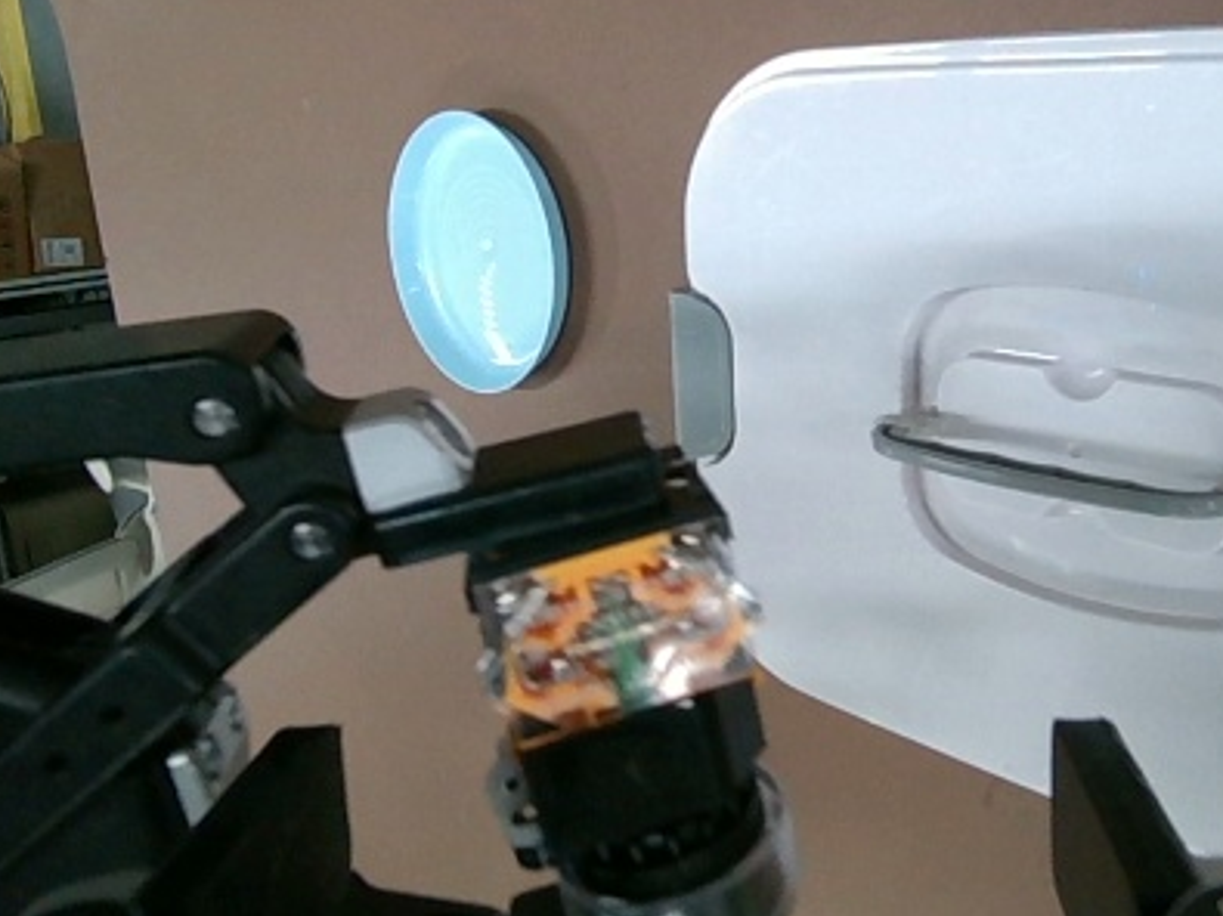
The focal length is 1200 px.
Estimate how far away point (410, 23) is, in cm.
81.1
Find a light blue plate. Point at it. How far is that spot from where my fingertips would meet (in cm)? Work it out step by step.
Where the fingertips would meet: pixel (699, 744), depth ≈ 16.4 cm
Light blue plate: pixel (478, 239), depth ≈ 77.9 cm
Forward = object depth - fingertip depth = 77.9 - 16.4 = 61.5 cm
Right of the fingertips ≈ -18.4 cm
Down from the fingertips ≈ -10.4 cm
Distance = √(forward² + right² + down²) = √(61.5² + (-18.4)² + (-10.4)²) = 65.0 cm
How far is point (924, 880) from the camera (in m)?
0.629
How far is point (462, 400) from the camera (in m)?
0.837
